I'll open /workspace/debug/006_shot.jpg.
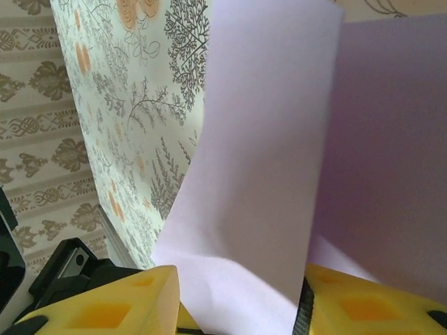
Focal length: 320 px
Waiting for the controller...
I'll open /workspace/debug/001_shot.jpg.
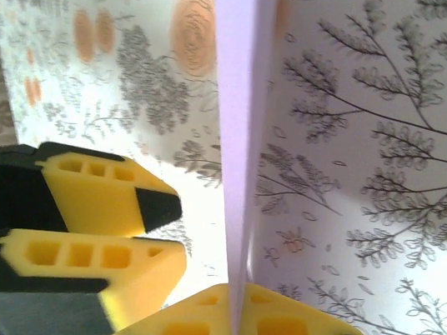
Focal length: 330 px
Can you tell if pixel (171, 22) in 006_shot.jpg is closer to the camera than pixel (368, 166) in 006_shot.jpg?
no
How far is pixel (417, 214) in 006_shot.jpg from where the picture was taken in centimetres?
7.5 cm
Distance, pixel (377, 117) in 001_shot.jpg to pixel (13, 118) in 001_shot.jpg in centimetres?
66.5 cm
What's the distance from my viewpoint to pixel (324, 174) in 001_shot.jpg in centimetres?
12.4 cm
